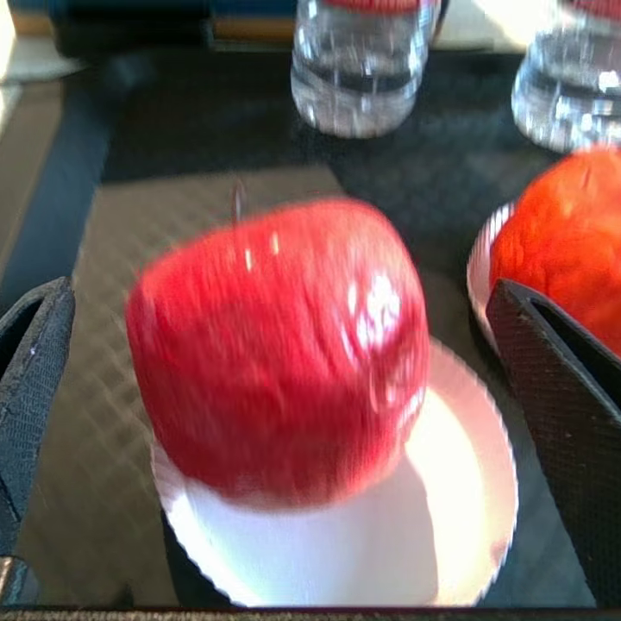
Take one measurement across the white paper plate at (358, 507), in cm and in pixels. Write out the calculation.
True span: about 9.8 cm
Edge pixels: (199, 568), (512, 449)
Apparent span = sqrt((512 - 199)^2 + (568 - 449)^2) = 335 px
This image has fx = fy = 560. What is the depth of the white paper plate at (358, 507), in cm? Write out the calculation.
Distance from the camera = focal length * true span / apparent span = 560 * 9.8 / 335 = 16.4 cm
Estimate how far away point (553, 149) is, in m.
0.289
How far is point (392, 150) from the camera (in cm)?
28.5
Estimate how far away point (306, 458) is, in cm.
11.8
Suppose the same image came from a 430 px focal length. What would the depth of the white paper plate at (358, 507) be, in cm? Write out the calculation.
Distance from the camera = focal length * true span / apparent span = 430 * 9.8 / 335 = 12.6 cm
